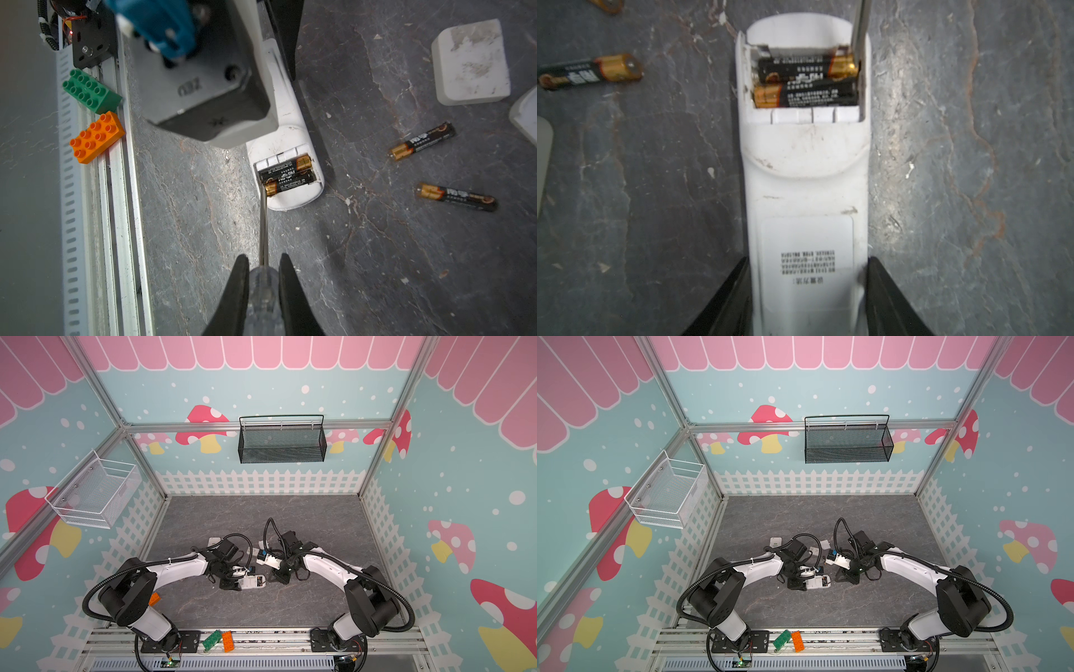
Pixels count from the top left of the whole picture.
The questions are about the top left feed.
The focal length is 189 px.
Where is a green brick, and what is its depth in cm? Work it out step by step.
Pixel: (91, 94)
Edge pixels: (69, 78), (116, 110)
Apparent size = sqrt((116 - 69)^2 + (110 - 78)^2) = 57 px
Actual size: about 7.0 cm
Depth = focal length * actual size / apparent size = 189 * 7.0 / 57 = 23.2 cm
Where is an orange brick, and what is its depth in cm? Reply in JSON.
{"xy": [97, 136], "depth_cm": 22.9}
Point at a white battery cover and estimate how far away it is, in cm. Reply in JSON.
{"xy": [470, 62], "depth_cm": 13.5}
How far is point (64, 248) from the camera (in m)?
0.24
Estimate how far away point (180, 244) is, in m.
0.20
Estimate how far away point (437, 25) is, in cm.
15.3
